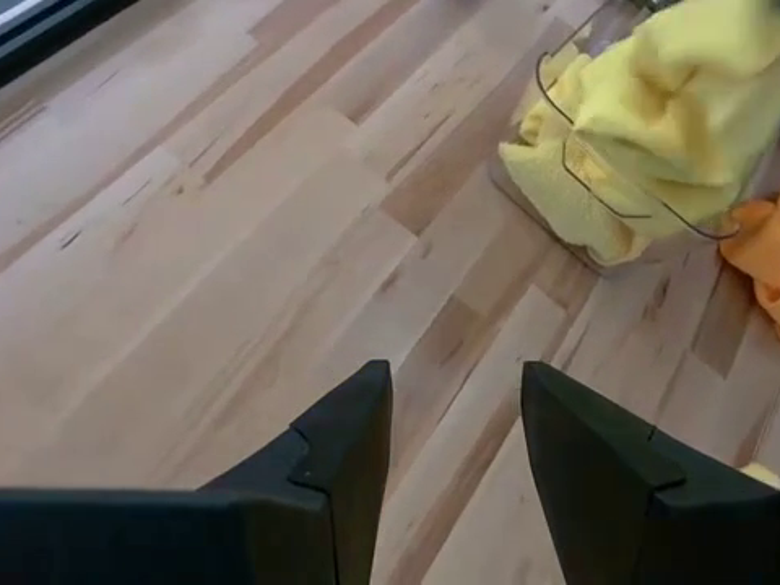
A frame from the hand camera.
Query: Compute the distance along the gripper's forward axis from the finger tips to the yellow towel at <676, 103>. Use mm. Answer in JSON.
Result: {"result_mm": 265}
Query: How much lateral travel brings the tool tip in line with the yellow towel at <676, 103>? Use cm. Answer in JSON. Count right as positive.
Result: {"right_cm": 15.9}
